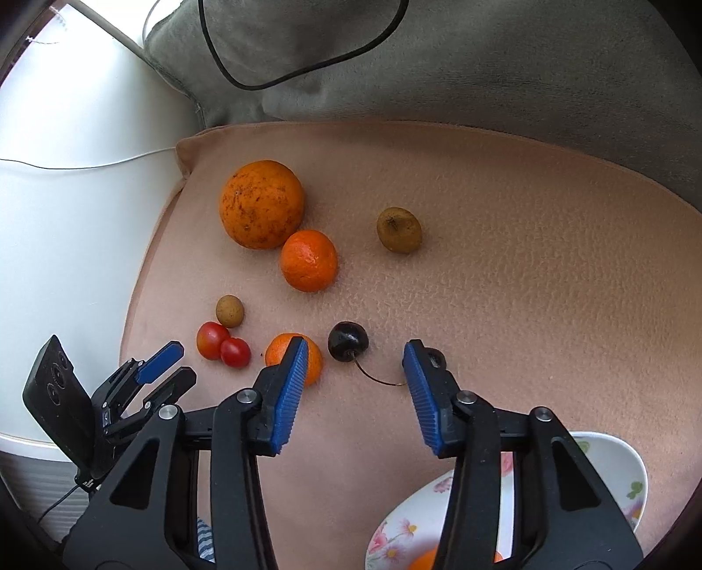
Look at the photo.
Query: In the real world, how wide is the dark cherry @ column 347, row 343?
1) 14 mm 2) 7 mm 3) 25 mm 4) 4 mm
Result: 3
